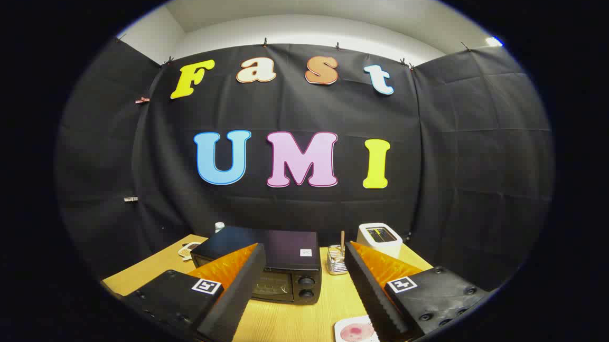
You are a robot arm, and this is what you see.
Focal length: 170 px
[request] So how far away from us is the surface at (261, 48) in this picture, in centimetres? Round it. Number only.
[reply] 82
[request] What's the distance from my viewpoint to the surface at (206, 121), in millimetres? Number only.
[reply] 792
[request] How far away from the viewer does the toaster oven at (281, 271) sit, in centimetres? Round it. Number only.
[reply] 31
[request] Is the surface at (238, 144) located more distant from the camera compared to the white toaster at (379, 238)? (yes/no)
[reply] Yes
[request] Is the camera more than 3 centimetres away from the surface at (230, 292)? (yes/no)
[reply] Yes
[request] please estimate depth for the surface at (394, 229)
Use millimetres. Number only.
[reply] 919
